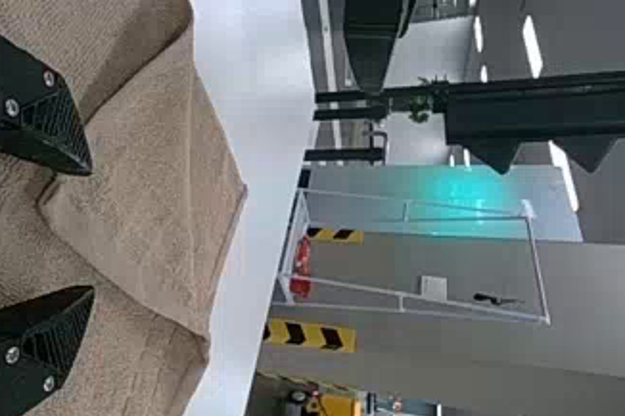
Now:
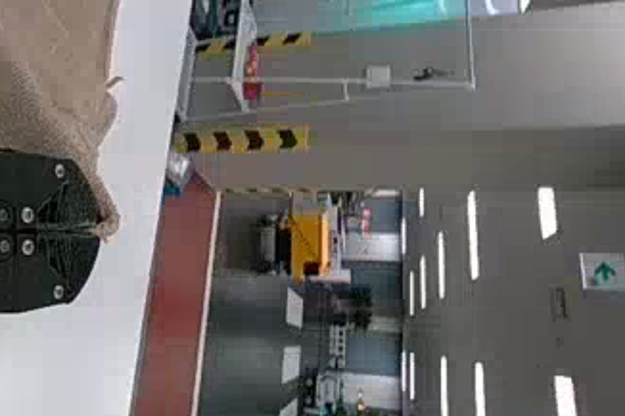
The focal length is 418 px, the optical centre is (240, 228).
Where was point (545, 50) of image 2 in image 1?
[623, 288]
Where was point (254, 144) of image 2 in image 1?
[295, 339]
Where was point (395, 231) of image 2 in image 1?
[430, 415]
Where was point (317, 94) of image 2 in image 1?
[367, 296]
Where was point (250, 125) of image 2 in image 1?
[293, 319]
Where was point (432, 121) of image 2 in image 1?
[497, 348]
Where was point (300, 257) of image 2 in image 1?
out of view
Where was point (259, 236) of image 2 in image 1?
[283, 414]
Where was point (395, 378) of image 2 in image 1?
out of view
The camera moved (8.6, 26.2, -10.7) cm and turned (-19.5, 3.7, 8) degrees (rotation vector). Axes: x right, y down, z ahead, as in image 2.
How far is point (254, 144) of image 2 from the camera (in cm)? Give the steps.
In image 1: (295, 339)
Lens distortion: small
Corrected for the turn = (295, 339) rotated by (19.5, -3.7, -8) degrees = (271, 188)
Disparity in y = 188 - 144 = 44 px
Pixels from centre = 188 - 228 = -40 px
Depth = (focal length · move down - pixels from centre · move ahead) / disparity = (418 · 26.2 - (-40) · (-10.7)) / 44 = (10951.6 - 428) / 44 = 10523.6 / 44 = 239.2 cm
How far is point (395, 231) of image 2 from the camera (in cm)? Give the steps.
In image 1: (430, 415)
Lens distortion: small
Corrected for the turn = (430, 415) rotated by (19.5, -3.7, -8) degrees = (398, 236)
Disparity in y = 236 - 231 = 5 px, too small to triangulate
Estimated depth ≈ 1408.0 cm
